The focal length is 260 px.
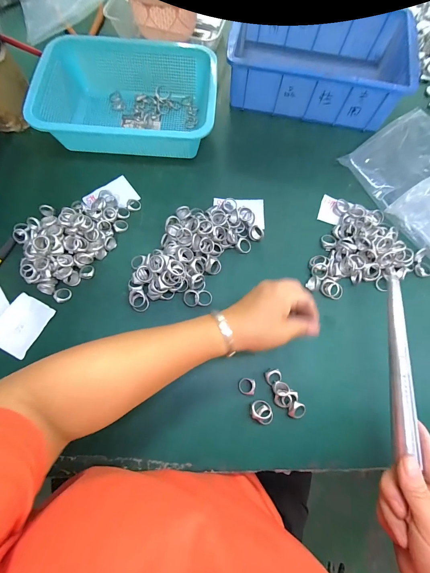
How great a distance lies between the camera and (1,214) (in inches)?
16.07

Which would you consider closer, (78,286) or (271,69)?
(78,286)

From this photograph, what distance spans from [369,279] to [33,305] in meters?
0.47

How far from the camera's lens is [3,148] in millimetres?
436

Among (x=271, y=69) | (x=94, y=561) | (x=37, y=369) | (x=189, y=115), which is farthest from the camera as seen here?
(x=189, y=115)

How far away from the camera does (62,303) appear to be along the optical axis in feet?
1.18

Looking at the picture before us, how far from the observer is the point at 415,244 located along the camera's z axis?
399 millimetres

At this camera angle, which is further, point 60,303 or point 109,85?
point 109,85

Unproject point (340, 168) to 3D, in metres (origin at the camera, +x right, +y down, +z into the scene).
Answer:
(0.212, -0.199, 0.445)

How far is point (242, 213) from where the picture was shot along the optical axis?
396 mm

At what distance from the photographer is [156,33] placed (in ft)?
1.57

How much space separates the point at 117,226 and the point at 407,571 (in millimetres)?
487

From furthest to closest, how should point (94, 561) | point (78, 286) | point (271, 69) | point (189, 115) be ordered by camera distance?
point (189, 115), point (271, 69), point (78, 286), point (94, 561)

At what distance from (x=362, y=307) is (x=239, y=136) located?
358mm

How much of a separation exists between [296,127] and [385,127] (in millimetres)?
156

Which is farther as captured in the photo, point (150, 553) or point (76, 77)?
point (76, 77)

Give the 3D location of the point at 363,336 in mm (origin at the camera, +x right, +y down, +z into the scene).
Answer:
(201, 68, 355)

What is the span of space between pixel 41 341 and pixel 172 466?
0.750 feet

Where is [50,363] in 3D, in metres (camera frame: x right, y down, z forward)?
(-0.143, 0.066, 0.228)

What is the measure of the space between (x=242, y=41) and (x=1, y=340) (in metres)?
0.67

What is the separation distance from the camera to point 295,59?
1.769 feet

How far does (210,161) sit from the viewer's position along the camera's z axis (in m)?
0.46

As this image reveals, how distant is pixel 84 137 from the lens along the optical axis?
1.337ft
